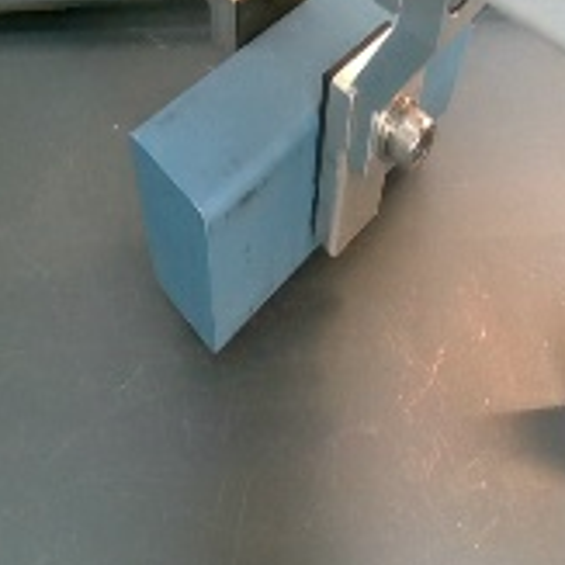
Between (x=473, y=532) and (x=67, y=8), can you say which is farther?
(x=67, y=8)

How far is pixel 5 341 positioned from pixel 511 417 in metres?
0.136

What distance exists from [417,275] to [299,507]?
0.212 feet

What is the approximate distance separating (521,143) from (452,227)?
4.3 centimetres

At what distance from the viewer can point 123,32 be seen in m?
0.211

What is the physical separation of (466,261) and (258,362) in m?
0.068

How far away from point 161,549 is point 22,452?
4.0 centimetres

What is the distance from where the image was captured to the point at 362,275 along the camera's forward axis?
16.2 cm

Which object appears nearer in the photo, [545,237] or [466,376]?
[466,376]

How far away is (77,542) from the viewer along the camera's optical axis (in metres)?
0.122

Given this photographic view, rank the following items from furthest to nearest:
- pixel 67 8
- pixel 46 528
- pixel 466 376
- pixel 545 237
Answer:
1. pixel 67 8
2. pixel 545 237
3. pixel 466 376
4. pixel 46 528

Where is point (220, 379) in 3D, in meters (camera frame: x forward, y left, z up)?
(0.144, 0.017, -0.019)

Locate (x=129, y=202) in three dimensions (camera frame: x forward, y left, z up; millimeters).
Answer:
(171, 48, 19)

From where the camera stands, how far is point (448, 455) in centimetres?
13.7

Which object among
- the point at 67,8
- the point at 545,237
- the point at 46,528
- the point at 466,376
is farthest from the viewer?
the point at 67,8

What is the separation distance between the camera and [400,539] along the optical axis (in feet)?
0.417

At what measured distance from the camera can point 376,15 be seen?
0.478 feet

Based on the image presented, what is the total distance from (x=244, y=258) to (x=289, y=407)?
0.032 meters

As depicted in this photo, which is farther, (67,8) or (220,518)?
(67,8)

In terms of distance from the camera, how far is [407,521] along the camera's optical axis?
0.129m

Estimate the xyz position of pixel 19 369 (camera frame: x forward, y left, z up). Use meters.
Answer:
(0.142, 0.070, -0.017)

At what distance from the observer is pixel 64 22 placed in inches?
8.37

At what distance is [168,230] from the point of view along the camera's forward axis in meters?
0.129
